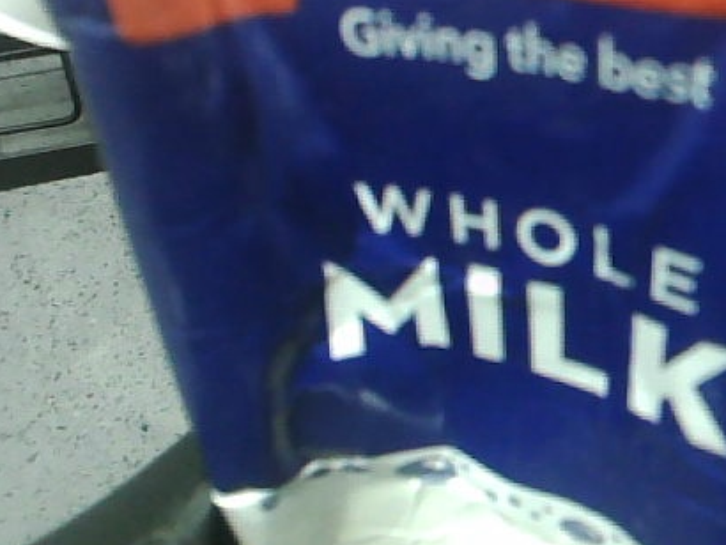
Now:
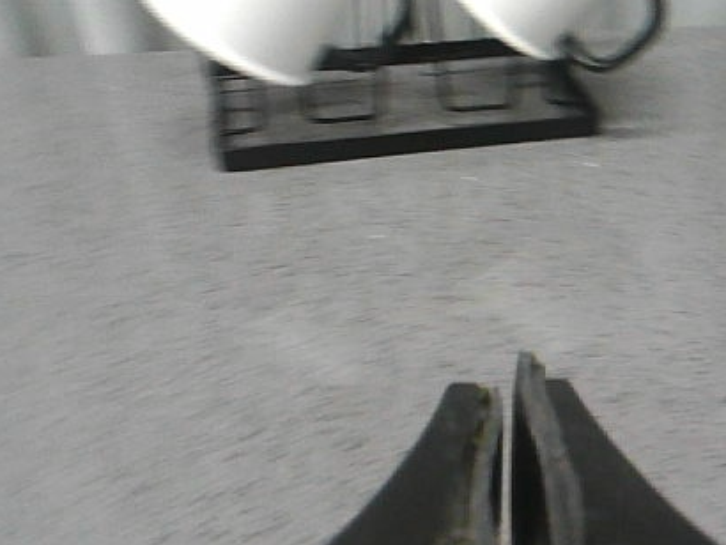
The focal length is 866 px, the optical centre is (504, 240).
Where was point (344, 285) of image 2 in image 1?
out of view
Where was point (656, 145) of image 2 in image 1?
hidden
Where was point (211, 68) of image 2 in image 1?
out of view
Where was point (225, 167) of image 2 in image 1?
out of view
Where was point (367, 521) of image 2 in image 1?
on the gripper
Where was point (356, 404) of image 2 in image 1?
out of view
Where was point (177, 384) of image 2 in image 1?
out of view
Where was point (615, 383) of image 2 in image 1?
out of view
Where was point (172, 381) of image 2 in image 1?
out of view
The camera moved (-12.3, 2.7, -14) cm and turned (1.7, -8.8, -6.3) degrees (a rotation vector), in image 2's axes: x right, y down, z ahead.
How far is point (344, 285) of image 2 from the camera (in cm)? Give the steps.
In image 1: out of view, so can't triangulate
Depth ~ 40.8 cm
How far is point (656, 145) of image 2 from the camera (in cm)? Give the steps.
In image 1: hidden, so can't triangulate
Depth ~ 52.4 cm
